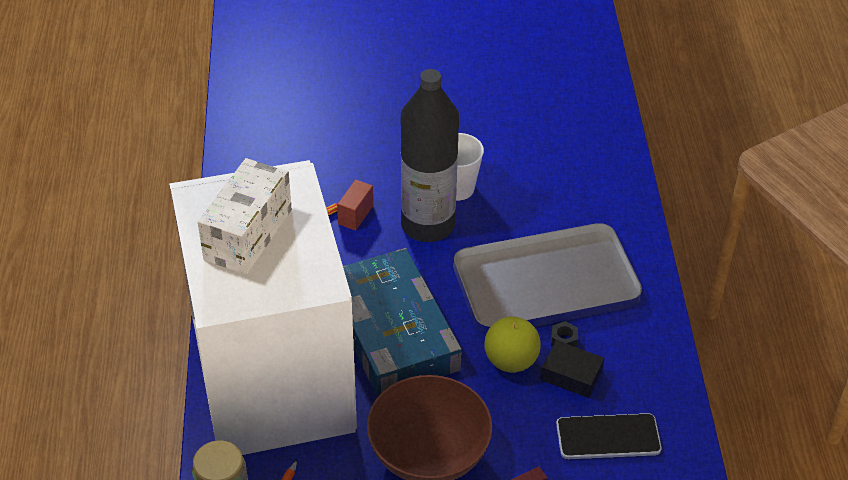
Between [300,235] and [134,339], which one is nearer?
[300,235]

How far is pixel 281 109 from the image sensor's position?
97.76 inches

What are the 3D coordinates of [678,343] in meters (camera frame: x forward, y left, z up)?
(2.134, -0.383, -0.156)

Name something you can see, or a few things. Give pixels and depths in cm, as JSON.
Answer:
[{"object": "nut", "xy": [564, 330], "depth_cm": 213.6}, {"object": "block", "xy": [355, 204], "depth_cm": 225.9}]

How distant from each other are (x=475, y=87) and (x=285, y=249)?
0.77 meters

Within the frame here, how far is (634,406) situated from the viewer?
6.737ft

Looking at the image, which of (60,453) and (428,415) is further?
(60,453)

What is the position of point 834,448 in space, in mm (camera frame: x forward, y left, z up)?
(2826, -819, -416)

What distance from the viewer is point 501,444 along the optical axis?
200.6 centimetres

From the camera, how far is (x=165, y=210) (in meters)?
3.26

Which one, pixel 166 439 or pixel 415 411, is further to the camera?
pixel 166 439

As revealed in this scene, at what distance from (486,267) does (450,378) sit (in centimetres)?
28.1

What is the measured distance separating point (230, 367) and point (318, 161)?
631mm

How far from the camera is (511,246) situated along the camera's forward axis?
225.8 cm

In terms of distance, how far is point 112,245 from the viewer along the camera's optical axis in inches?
125.20

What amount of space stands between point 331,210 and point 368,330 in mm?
296

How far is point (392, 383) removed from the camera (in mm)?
2049

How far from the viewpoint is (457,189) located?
231.1 cm
